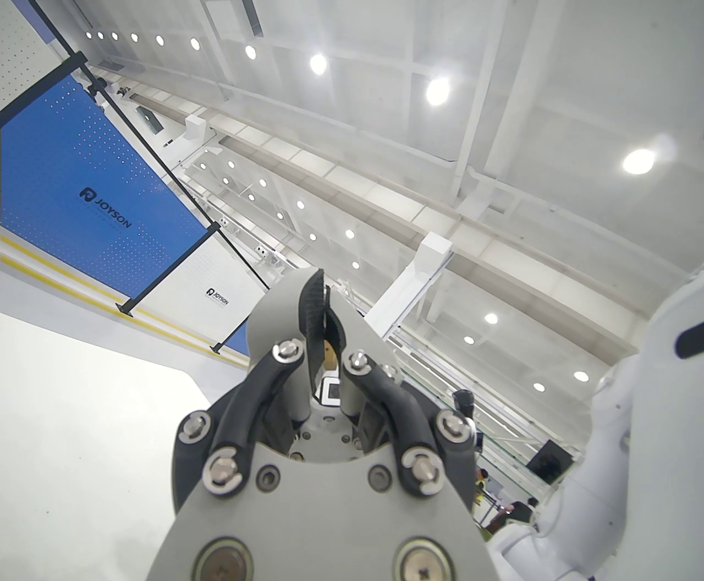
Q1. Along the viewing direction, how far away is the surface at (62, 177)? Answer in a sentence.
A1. Relative to the camera, the surface at (62, 177) sits at a depth of 55 inches.

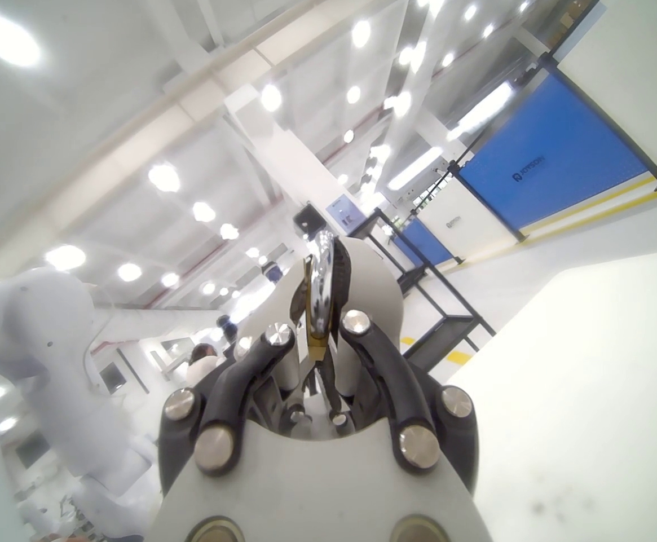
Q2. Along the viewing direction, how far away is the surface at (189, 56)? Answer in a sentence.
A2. Relative to the camera, the surface at (189, 56) sits at a depth of 100 inches.

